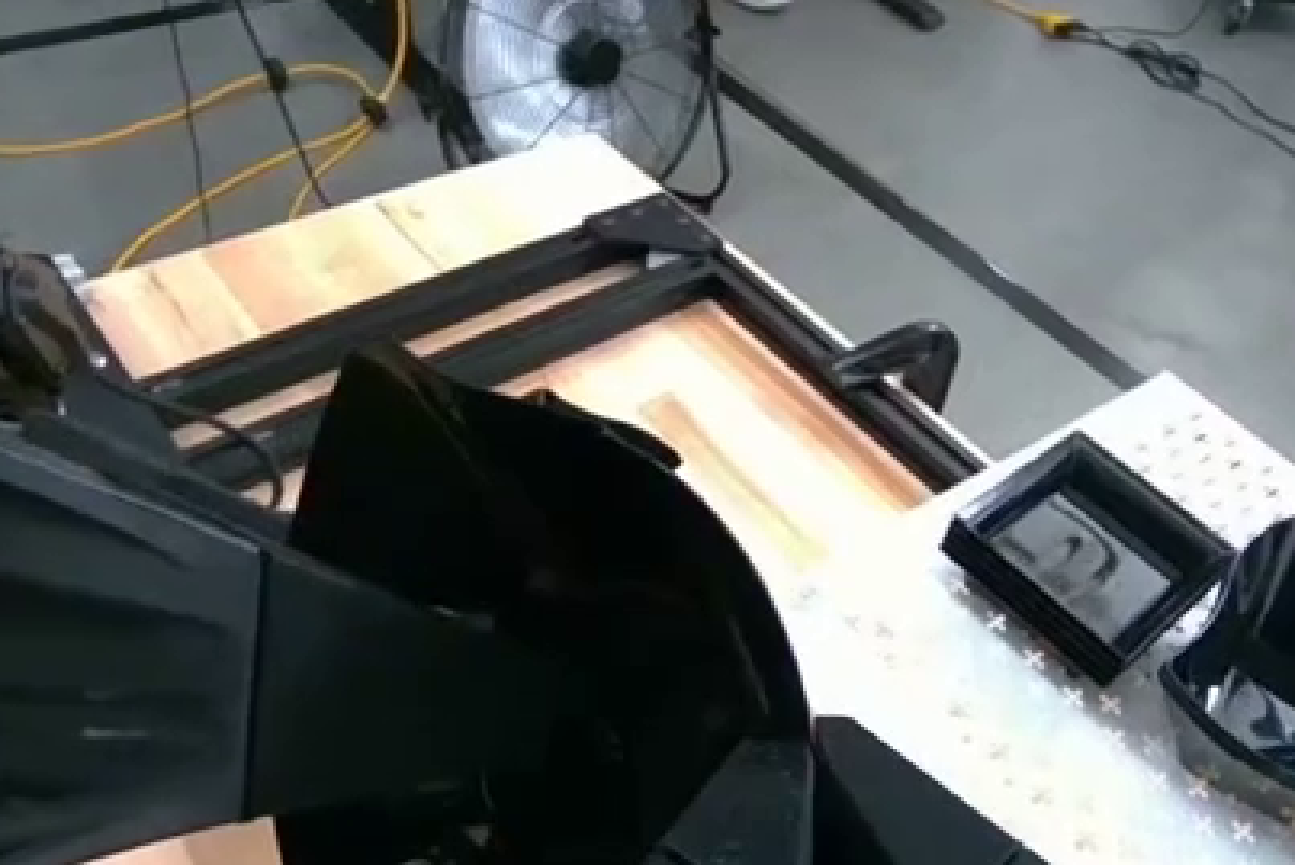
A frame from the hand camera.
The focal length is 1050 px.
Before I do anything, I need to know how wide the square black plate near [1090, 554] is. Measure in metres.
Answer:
0.065 m
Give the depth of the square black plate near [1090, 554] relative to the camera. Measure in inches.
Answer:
12.2 in
